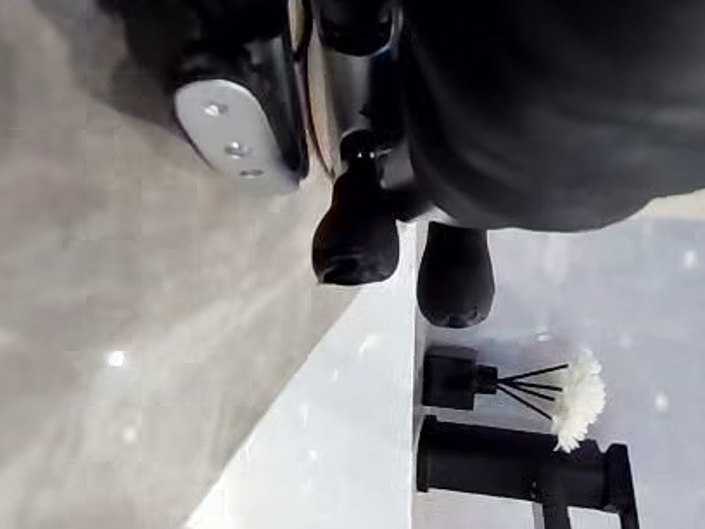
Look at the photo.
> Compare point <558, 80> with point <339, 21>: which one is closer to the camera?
Point <558, 80>
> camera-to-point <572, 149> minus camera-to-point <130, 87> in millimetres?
-44 millimetres
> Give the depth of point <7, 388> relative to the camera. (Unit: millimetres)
95 millimetres
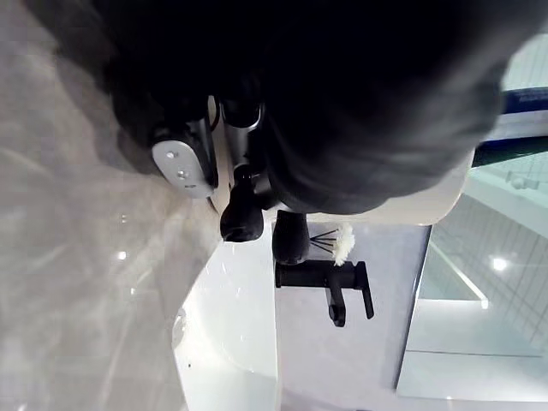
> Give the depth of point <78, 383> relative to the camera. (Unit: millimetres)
82 millimetres
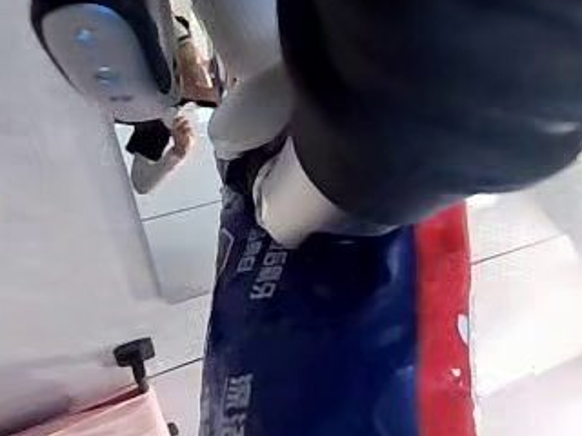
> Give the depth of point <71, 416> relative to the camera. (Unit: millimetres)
926 millimetres
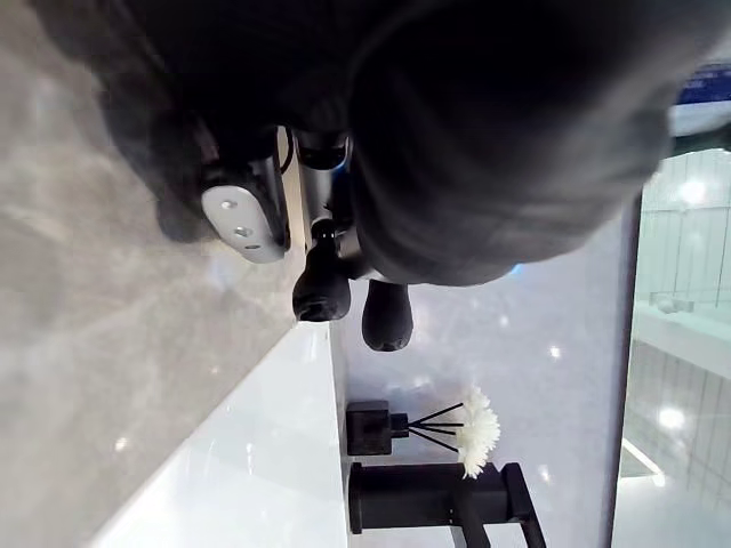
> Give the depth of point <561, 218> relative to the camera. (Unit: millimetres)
65 millimetres
